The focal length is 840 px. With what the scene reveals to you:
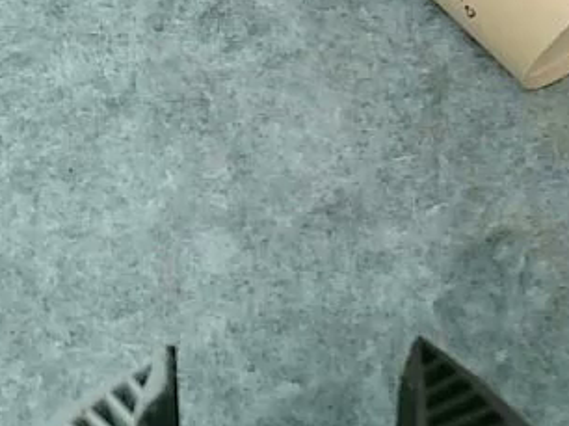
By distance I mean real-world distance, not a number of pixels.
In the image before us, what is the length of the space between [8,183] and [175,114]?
0.042 metres

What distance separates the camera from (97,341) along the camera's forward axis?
0.587 feet

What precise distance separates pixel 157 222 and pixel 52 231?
0.078 ft

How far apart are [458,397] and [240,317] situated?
7.0 cm

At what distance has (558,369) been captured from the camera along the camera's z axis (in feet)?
0.570

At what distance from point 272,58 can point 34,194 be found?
65mm

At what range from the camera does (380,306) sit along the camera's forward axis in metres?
0.180

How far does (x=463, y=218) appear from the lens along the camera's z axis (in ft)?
0.611

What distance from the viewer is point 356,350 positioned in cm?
17.6

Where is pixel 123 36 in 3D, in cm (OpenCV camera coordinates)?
(-4.0, -4.4, 20.7)

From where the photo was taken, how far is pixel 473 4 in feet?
0.600

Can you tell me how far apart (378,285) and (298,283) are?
17 millimetres

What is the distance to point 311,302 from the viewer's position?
0.180 meters

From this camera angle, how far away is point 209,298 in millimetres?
182

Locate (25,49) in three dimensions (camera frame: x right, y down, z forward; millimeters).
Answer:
(-64, -40, 207)

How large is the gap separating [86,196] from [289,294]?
0.052 meters

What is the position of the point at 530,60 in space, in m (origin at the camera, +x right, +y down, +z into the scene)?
(0.052, -0.032, 0.180)

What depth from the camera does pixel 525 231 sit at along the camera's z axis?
0.185 m
